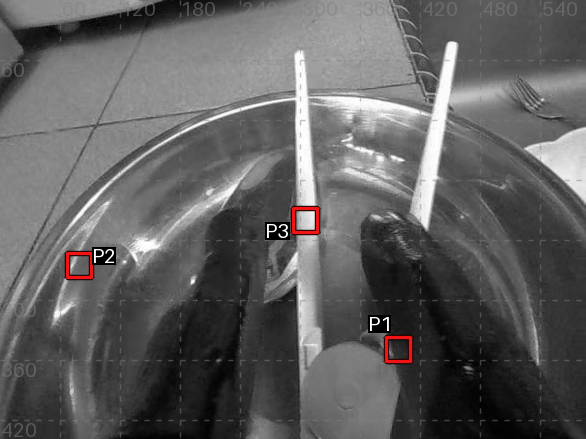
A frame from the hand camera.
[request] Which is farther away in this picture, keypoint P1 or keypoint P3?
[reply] Keypoint P3
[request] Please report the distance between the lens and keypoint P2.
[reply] About 5.5 in
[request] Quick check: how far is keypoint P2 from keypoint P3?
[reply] About 3.5 in
